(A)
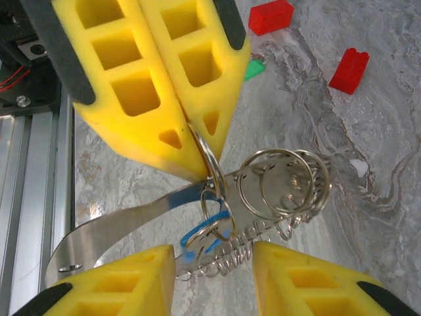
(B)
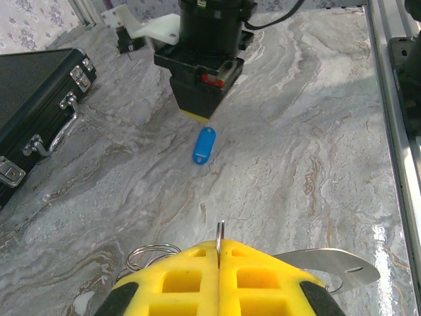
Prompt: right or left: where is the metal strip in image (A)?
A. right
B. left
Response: B.

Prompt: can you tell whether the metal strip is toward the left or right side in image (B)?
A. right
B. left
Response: A.

